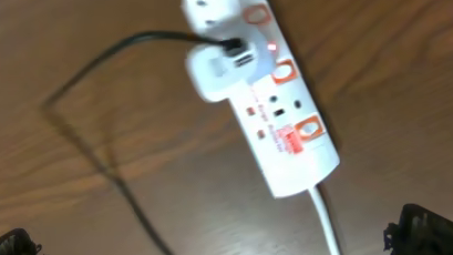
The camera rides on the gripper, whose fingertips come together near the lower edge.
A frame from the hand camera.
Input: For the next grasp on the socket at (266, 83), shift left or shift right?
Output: right
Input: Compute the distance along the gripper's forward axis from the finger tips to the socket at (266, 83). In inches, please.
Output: 9.0 in
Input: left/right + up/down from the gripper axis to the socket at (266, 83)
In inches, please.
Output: 2.2 in right, 1.4 in down
